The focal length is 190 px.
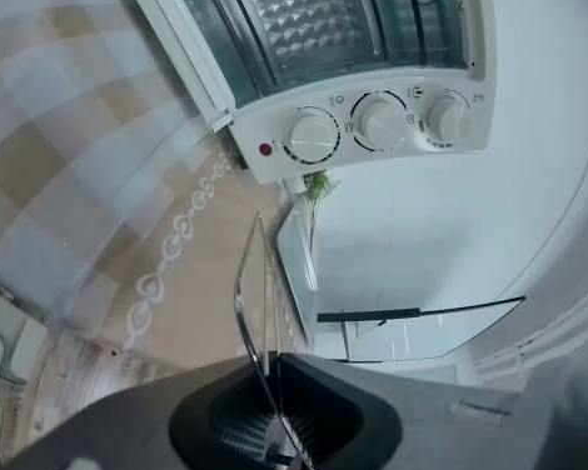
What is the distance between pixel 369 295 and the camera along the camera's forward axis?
116.4 centimetres

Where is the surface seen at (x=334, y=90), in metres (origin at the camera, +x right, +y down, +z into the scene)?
(0.034, -0.117, 0.136)

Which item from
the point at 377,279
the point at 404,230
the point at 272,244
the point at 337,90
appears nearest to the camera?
the point at 337,90

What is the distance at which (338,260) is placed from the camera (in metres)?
0.936

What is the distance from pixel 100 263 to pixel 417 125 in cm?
24.2

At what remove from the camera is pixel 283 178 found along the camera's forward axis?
198 mm

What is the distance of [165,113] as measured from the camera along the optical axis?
11.3cm

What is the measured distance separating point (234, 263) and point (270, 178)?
9.7 centimetres

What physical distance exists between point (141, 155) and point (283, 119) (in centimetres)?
11.6

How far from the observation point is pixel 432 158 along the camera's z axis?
0.526 metres

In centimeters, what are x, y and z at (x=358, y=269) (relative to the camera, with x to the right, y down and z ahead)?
(34.5, 17.8, 97.5)

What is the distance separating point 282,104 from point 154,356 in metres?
0.207

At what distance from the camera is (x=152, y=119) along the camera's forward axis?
3.98 inches

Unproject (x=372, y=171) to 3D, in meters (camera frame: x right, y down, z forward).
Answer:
(0.254, -0.208, 0.593)

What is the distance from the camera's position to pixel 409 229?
74.4 cm

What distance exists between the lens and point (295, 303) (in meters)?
0.336

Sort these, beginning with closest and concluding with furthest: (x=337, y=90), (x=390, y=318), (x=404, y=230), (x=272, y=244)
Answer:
(x=337, y=90) → (x=272, y=244) → (x=390, y=318) → (x=404, y=230)

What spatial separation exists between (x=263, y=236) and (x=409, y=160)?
1.826 feet

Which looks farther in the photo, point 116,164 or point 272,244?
point 272,244

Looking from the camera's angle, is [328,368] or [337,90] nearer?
[328,368]

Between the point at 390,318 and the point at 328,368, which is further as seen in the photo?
the point at 390,318

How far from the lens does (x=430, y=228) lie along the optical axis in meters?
0.723

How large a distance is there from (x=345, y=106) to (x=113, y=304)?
0.680ft
